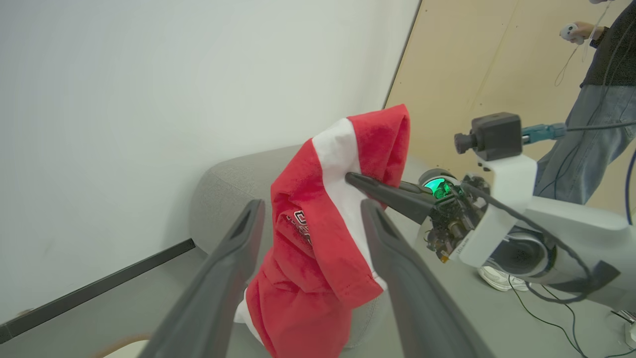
Which is farther from the spot the photo was taken from, the point at (x=320, y=103) or the point at (x=165, y=88)? Reply in plain English.
Of the two, the point at (x=320, y=103) and the point at (x=165, y=88), the farther is the point at (x=320, y=103).
Which is farther from the spot the photo was taken from, the point at (x=335, y=96) or the point at (x=425, y=118)? Reply in plain English.
Of the two, the point at (x=335, y=96) and the point at (x=425, y=118), the farther is the point at (x=425, y=118).
Which is farther from the spot the photo was taken from, the point at (x=55, y=98) or the point at (x=513, y=38)? Reply in plain English.
Of the two, the point at (x=55, y=98) and the point at (x=513, y=38), the farther is the point at (x=513, y=38).
depth of the point at (x=68, y=191)
Answer in meters. Reply in plain English.
In this image, the depth of the point at (x=68, y=191) is roughly 0.426 meters.
